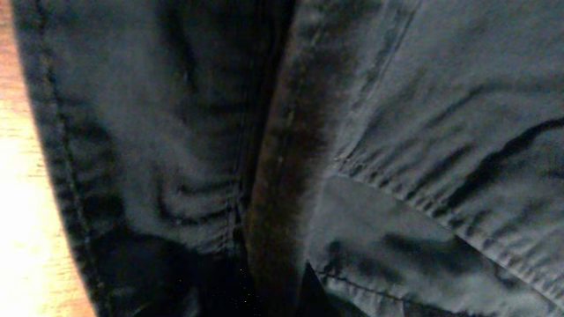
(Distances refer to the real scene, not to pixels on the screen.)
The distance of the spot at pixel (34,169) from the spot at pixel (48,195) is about 0.8 cm.
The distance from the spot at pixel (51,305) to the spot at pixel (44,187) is 4.1 cm.
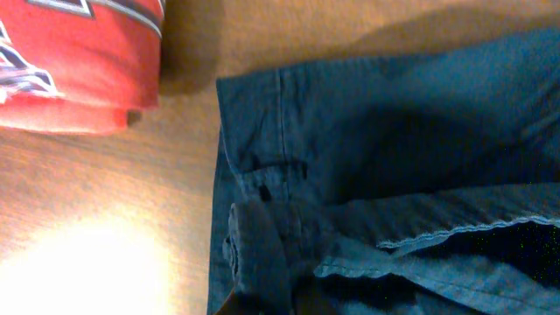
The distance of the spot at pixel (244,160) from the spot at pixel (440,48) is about 16.2 cm.
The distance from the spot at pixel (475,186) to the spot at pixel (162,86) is 23.7 cm.
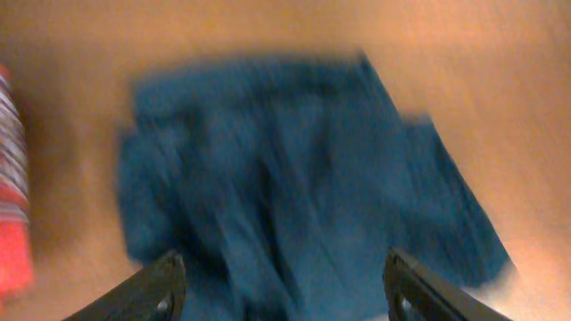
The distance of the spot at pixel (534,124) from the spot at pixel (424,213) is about 21.5 cm.
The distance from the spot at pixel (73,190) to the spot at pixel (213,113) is 14.6 cm.
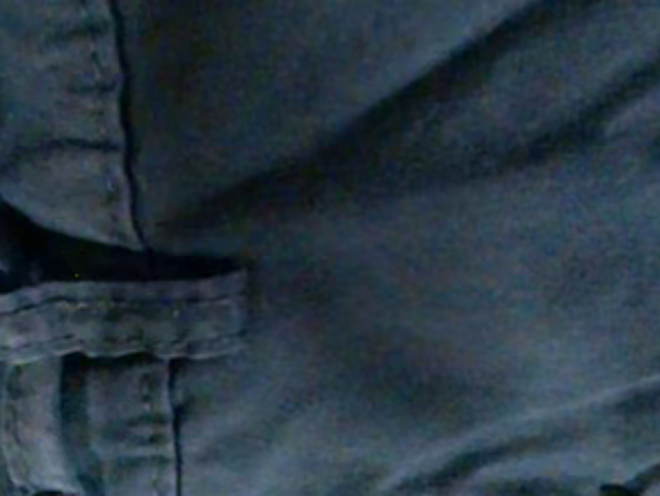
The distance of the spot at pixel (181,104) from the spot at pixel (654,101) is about 8.0 cm.
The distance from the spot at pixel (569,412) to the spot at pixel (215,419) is 6.8 cm.
